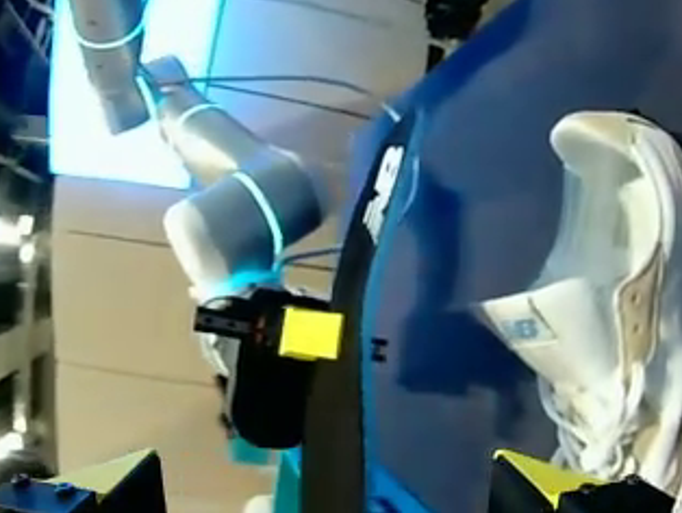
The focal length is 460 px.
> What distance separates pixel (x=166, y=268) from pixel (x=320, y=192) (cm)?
Estimated: 194.1 cm.
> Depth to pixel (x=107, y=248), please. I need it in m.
That's 2.132 m.
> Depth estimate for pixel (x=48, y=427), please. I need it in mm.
Approximately 5417 mm.
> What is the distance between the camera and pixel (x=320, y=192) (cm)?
Depth: 49.9 cm.
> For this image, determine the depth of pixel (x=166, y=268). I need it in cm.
Around 223.0 cm.
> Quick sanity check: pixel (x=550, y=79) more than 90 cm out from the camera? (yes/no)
No
